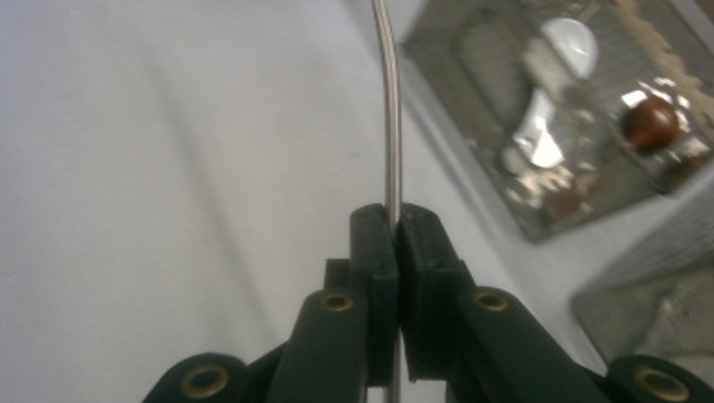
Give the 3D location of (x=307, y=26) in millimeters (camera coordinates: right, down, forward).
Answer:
(-29, -102, 235)

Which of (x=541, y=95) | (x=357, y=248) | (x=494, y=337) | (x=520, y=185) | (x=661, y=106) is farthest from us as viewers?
(x=661, y=106)

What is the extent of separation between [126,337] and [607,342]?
8.77 inches

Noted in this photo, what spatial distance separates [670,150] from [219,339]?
0.339 meters

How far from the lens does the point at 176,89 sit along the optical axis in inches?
7.59

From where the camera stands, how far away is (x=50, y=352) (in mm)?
138

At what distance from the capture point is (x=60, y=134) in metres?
0.167

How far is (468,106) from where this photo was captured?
225mm

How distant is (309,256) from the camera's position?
183 millimetres

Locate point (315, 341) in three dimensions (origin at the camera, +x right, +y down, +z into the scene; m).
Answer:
(-0.006, 0.021, 0.061)

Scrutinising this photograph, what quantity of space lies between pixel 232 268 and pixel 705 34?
40.8cm

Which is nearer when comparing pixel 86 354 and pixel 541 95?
pixel 86 354

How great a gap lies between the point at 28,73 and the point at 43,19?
3.0cm

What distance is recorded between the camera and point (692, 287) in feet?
0.540

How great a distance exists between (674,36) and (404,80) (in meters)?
0.271

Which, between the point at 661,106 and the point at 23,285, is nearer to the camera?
the point at 23,285

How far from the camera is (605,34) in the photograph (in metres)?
0.340

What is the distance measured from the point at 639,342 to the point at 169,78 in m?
0.258

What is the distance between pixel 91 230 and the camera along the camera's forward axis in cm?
15.7

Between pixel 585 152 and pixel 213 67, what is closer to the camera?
pixel 585 152

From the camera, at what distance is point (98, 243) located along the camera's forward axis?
156mm

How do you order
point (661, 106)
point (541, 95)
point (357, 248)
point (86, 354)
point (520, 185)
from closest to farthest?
point (357, 248), point (86, 354), point (541, 95), point (520, 185), point (661, 106)

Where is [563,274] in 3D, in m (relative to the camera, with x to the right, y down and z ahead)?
(0.117, 0.042, 0.227)
